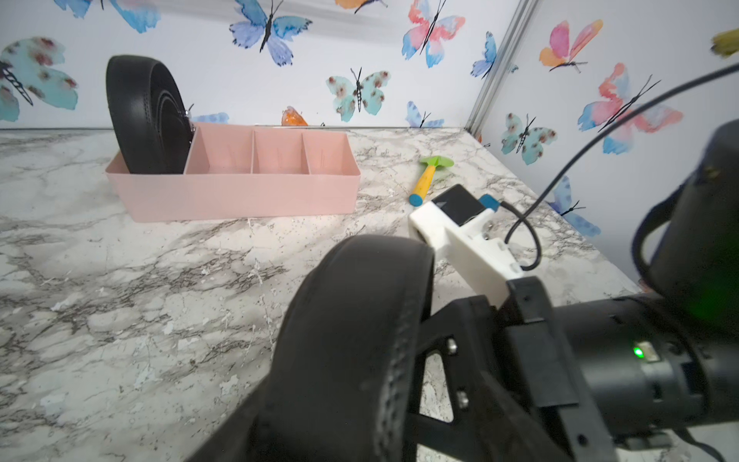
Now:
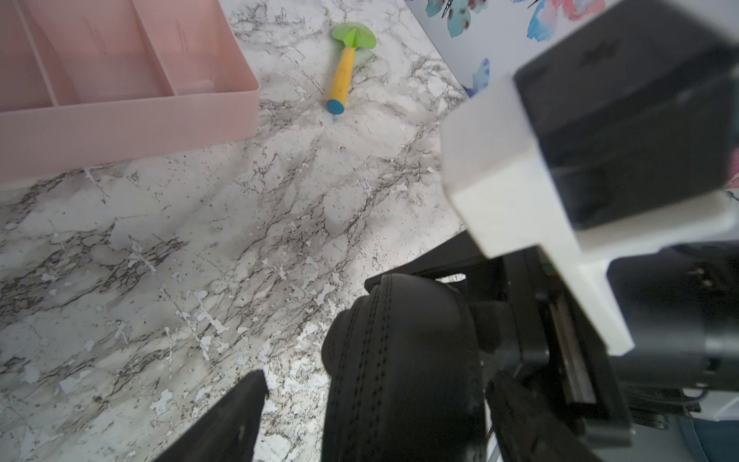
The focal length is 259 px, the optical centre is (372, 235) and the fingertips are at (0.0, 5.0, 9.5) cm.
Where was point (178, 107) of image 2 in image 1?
[309, 183]
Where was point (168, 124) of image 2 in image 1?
[301, 192]
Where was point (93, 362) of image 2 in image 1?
[202, 334]
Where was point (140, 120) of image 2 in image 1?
[287, 187]
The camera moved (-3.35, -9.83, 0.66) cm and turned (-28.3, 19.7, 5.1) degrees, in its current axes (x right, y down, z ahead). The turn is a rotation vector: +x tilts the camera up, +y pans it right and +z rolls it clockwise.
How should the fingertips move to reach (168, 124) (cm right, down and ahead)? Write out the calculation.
Same point in image 1: (301, 192)
Lens distortion: small
Corrected for the turn = (301, 192) rotated by (28.3, -19.7, -5.1) degrees = (137, 20)
Shift in y = 20 − 124 = -104 px
Pixels from centre = 20 − 235 = -215 px
Depth = (focal length × move down − pixels from centre × move ahead) / shift = (259 × (-9.83) − (-215) × 0.66) / (-104) = (-2545.97 − (-141.9)) / (-104) = -2404.07 / (-104) = 23.1 cm
Right of the camera ≈ -18.3 cm
Down from the camera ≈ -9.4 cm
From the fingertips = (right, down, depth) − fingertips = (-18.3, -9.4, 23.1) − (0.0, 5.0, 9.5) = (-18.3, -14.4, 13.6) cm
Between the fingers? no
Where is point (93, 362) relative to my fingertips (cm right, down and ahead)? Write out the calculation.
Same point in image 1: (202, 334)
Lens distortion: small
Corrected for the turn = (202, 334) rotated by (28.3, -19.7, -5.1) degrees = (65, 233)
Shift in y = 233 − 362 = -129 px
Pixels from centre = 233 − 235 = -2 px
Depth = (focal length × move down − pixels from centre × move ahead) / shift = (259 × (-9.83) − (-2) × 0.66) / (-129) = (-2545.97 − (-1.32)) / (-129) = -2544.65 / (-129) = 19.7 cm
Right of the camera ≈ -21.4 cm
Down from the camera ≈ 9.1 cm
From the fingertips = (right, down, depth) − fingertips = (-21.4, 9.1, 19.7) − (0.0, 5.0, 9.5) = (-21.4, 4.1, 10.2) cm
Between the fingers? no
